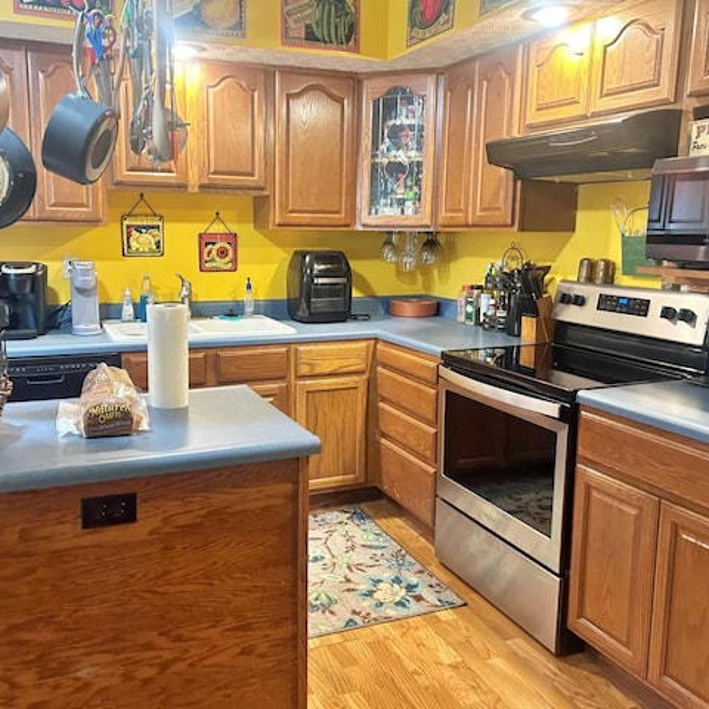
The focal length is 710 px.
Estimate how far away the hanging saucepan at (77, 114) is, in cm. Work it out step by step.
Edges: (87, 11), (43, 166)
Real size: about 35.2 cm
Size in the image = sqrt((87 - 43)^2 + (166 - 11)^2) = 161 px
Depth = focal length * real size / size in the image = 710 * 35.2 / 161 = 155.2 cm
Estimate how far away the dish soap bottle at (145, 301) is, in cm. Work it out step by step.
Edges: (149, 275), (141, 321)
Real size: about 23.7 cm
Size in the image = sqrt((149 - 141)^2 + (321 - 275)^2) = 47 px
Depth = focal length * real size / size in the image = 710 * 23.7 / 47 = 358.0 cm
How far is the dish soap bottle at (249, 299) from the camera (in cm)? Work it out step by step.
Edges: (248, 276), (248, 317)
Real size: about 21.5 cm
Size in the image = 317 - 276 = 41 px
Depth = focal length * real size / size in the image = 710 * 21.5 / 41 = 372.3 cm
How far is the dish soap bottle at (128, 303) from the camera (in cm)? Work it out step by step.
Edges: (127, 287), (127, 321)
Real size: about 17.2 cm
Size in the image = 321 - 287 = 34 px
Depth = focal length * real size / size in the image = 710 * 17.2 / 34 = 359.2 cm
